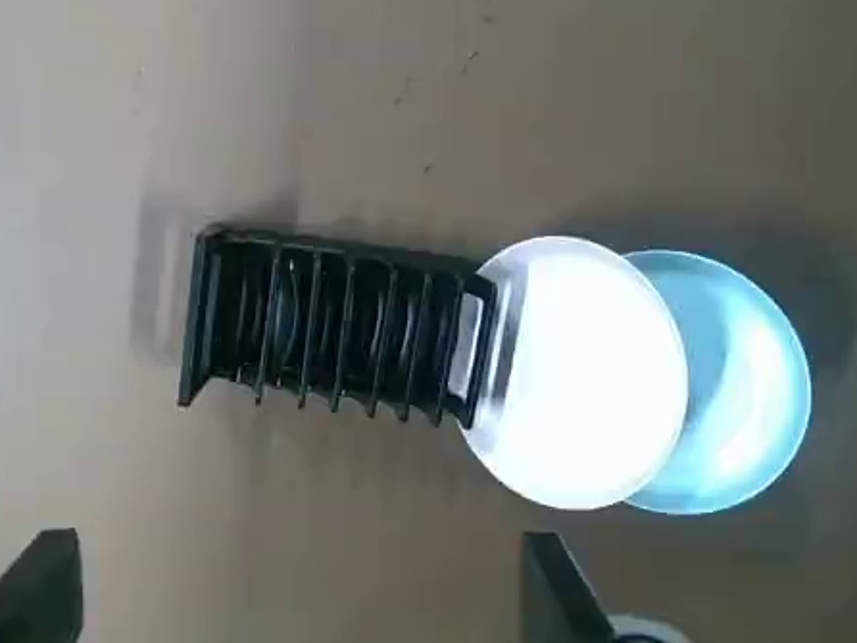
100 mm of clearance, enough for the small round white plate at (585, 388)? No
